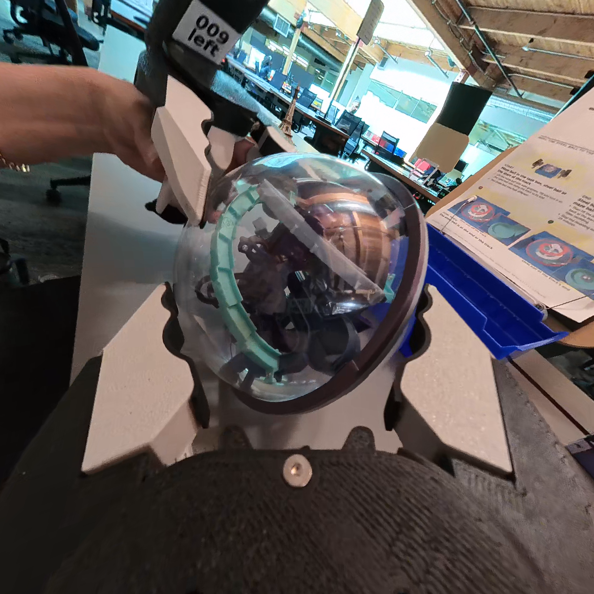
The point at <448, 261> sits 44.6 centimetres from the camera.
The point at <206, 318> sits 11.8 centimetres from the camera.
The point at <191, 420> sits 6.9 centimetres from the camera.
